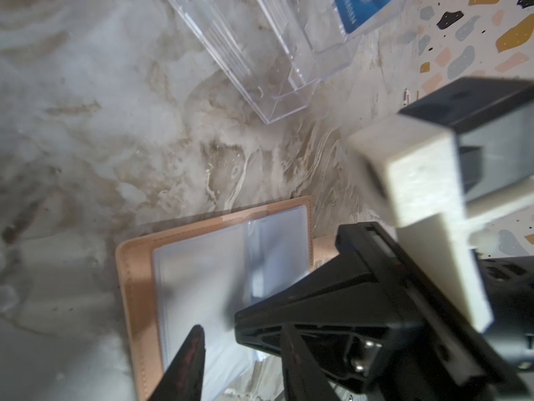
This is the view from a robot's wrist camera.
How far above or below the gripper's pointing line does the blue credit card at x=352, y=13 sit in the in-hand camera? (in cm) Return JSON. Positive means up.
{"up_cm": 12.6}
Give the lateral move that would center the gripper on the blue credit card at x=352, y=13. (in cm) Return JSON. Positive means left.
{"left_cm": -6.7}
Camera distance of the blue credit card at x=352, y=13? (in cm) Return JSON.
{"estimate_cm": 13.3}
